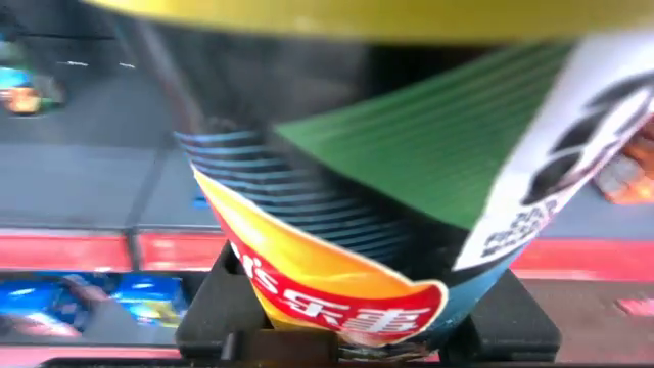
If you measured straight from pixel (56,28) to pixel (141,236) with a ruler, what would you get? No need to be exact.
It's about 32 centimeters.
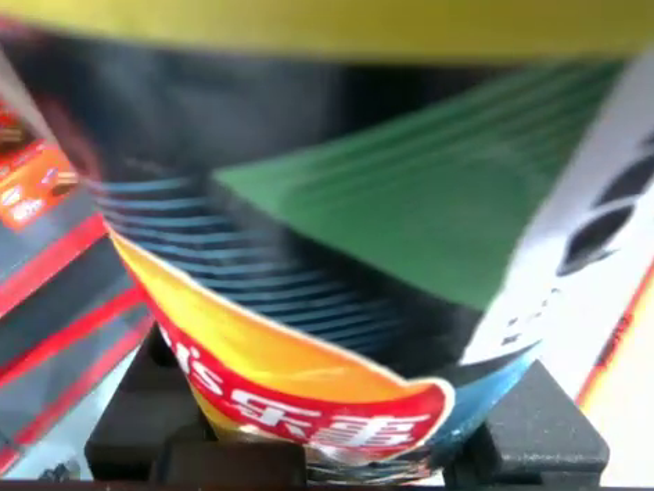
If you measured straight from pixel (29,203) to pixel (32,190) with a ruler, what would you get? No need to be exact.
It's about 2 centimeters.
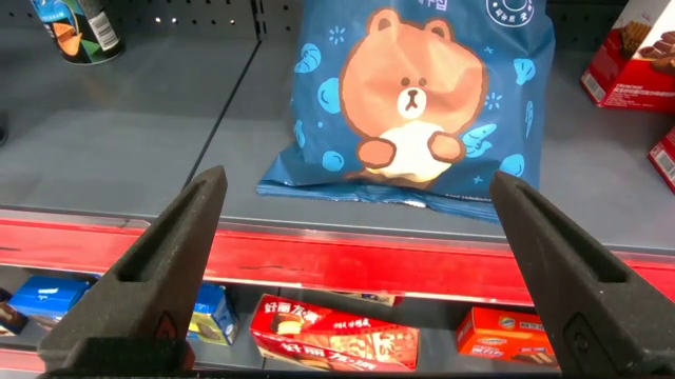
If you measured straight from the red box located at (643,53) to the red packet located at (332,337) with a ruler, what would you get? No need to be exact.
It's about 42 centimeters.
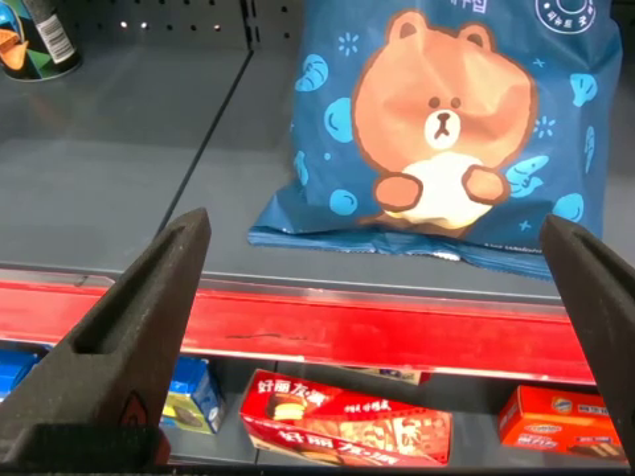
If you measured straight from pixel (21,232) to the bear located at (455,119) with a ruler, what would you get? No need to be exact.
It's about 25 centimeters.
